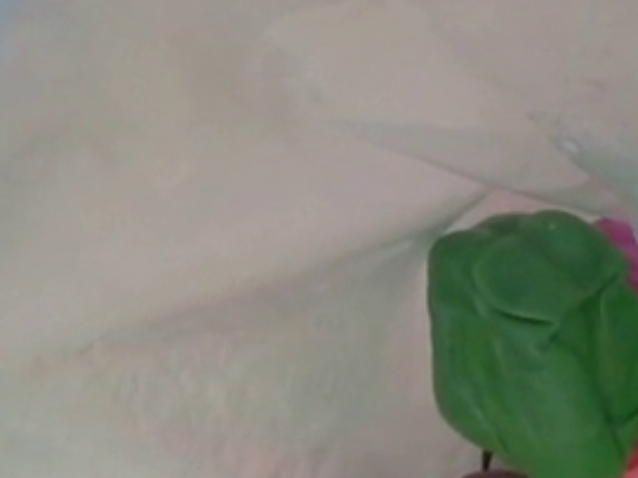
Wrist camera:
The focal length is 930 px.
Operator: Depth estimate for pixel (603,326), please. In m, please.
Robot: 0.28 m
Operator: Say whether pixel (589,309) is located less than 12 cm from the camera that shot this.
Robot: nope
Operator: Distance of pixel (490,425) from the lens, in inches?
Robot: 12 in
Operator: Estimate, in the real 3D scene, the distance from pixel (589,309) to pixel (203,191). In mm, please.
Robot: 255 mm
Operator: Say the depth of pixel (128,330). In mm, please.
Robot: 493 mm
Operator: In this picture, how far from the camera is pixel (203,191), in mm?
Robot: 487 mm
